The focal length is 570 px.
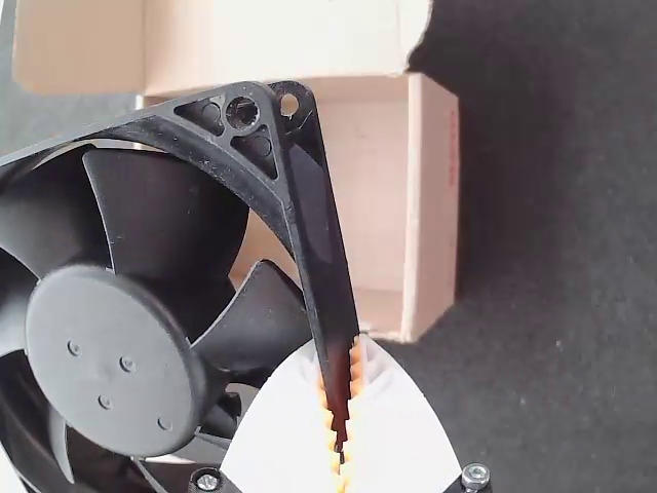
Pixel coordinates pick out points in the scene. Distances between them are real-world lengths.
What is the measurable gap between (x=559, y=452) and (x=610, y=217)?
0.154 meters

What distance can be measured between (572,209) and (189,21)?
24.6cm

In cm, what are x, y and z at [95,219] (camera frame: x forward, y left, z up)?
(13.8, 6.4, 1.1)

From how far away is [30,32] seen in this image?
9.17 inches

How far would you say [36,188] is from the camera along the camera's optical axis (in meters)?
0.133

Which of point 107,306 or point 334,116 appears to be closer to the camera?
point 107,306

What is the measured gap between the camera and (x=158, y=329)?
0.133 meters

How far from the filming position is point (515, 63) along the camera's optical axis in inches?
12.20

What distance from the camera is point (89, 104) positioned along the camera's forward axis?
1.511ft

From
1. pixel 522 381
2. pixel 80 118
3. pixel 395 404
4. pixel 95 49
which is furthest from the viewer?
pixel 80 118

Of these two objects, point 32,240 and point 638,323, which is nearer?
point 32,240

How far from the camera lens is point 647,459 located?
0.970 ft

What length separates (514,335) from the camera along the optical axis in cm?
33.0

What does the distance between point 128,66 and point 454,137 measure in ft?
0.649

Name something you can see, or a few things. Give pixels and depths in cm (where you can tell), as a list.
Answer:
- box [400, 204]
- fan [154, 299]: 13.3 cm

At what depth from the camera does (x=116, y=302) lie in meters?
0.133

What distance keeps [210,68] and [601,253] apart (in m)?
0.246

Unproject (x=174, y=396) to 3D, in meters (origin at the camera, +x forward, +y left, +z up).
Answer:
(0.138, 0.042, -0.036)
